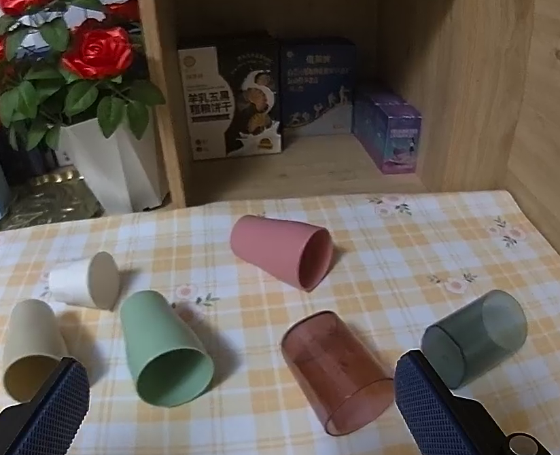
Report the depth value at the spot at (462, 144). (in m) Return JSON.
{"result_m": 0.610}

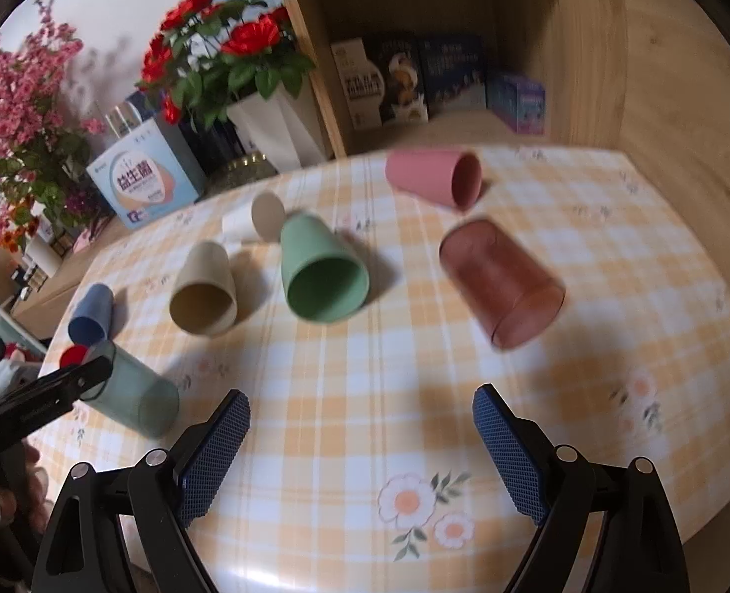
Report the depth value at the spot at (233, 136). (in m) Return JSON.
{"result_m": 0.669}

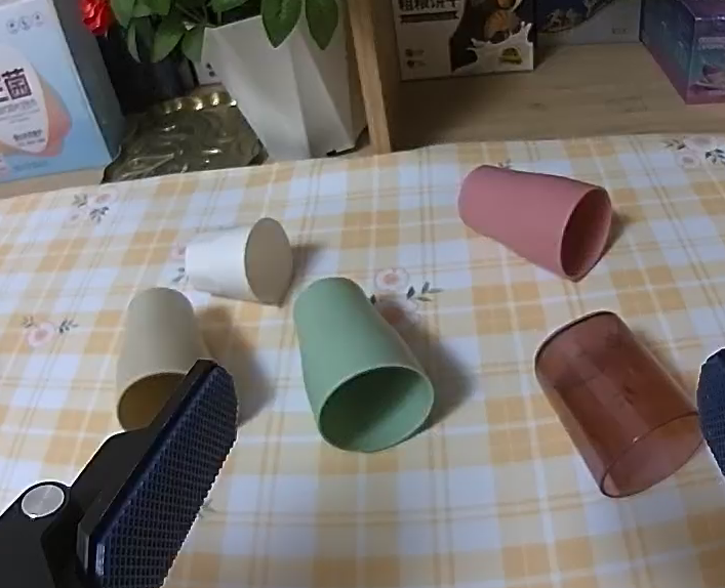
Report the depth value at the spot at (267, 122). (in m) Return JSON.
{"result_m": 0.630}

